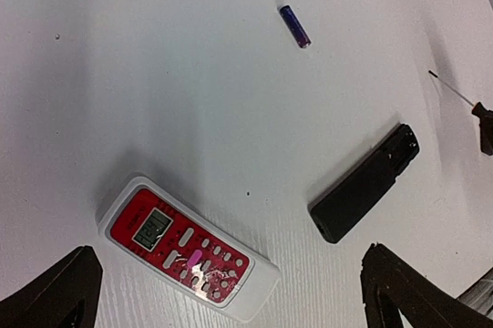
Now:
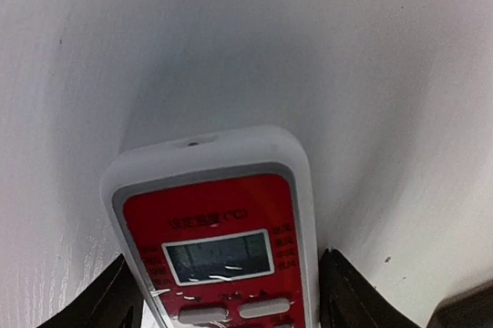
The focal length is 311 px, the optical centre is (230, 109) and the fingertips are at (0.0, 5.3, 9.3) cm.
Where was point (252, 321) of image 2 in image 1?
[188, 246]
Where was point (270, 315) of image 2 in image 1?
[190, 238]
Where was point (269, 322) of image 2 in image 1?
[195, 242]
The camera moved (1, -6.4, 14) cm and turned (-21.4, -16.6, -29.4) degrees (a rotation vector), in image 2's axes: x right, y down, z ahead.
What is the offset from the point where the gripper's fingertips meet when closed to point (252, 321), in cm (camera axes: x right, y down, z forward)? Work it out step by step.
In image 1: (188, 246)
Lens distortion: too large to triangulate
Depth by eye ≈ 7.8 cm
Right of the camera ≈ 0.7 cm
Down from the camera ≈ 6.3 cm
From the fingertips = (right, down, depth) − fingertips = (0.7, 6.3, 7.8) − (0.0, 5.3, 9.3) = (0.7, 1.0, -1.5) cm
Between the fingers? yes
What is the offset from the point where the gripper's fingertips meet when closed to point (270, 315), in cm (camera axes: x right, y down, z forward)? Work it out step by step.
In image 1: (190, 238)
Lens distortion: too large to triangulate
Depth by eye ≈ 7.8 cm
Right of the camera ≈ 1.2 cm
Down from the camera ≈ 6.1 cm
From the fingertips = (right, down, depth) − fingertips = (1.2, 6.1, 7.8) − (0.0, 5.3, 9.3) = (1.2, 0.8, -1.5) cm
Between the fingers? yes
